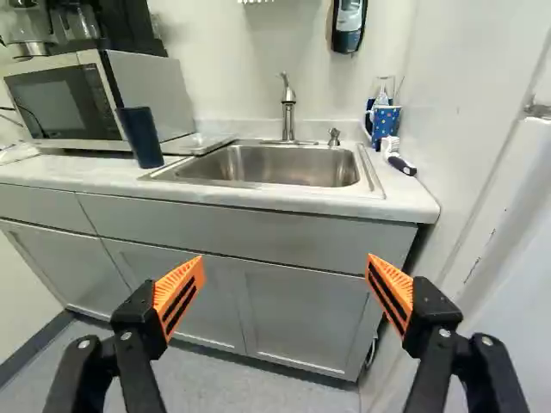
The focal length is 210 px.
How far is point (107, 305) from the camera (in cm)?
89.7
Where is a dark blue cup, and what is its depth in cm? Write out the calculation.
Location: (139, 138)
Opposite edges: (128, 141), (156, 132)
Apparent size = √((156 - 128)² + (141 - 132)²) = 29 px
True size ≈ 8.3 cm
Depth = focal length × true size / apparent size = 210 × 8.3 / 29 = 60.1 cm
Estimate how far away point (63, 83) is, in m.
0.637
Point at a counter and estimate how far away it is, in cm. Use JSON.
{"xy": [77, 172], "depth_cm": 62.9}
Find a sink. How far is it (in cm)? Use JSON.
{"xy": [268, 165], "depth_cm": 91.9}
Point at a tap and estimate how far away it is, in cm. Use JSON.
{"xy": [287, 111], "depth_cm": 80.6}
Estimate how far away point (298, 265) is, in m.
0.563
